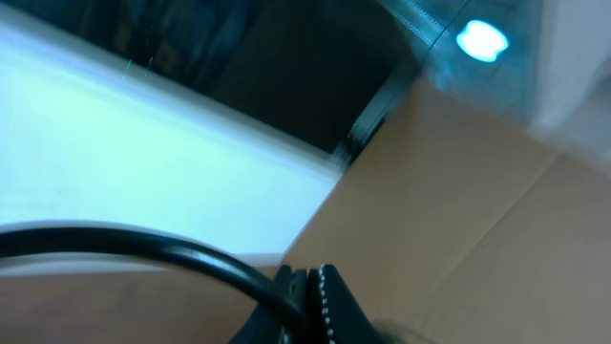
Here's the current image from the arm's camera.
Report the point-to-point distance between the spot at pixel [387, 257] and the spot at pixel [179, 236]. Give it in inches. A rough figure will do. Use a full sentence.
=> The distance separating the spot at pixel [387, 257] and the spot at pixel [179, 236] is roughly 21 in.
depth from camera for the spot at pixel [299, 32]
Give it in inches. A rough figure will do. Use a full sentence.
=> In this image, the depth of the spot at pixel [299, 32] is roughly 29 in.
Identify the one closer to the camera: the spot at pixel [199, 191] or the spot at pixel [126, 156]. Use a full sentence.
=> For the spot at pixel [199, 191] versus the spot at pixel [126, 156], closer to the camera is the spot at pixel [126, 156].
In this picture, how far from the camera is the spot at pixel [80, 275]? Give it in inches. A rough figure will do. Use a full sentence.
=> The estimated depth of the spot at pixel [80, 275] from the camera is 22 in.
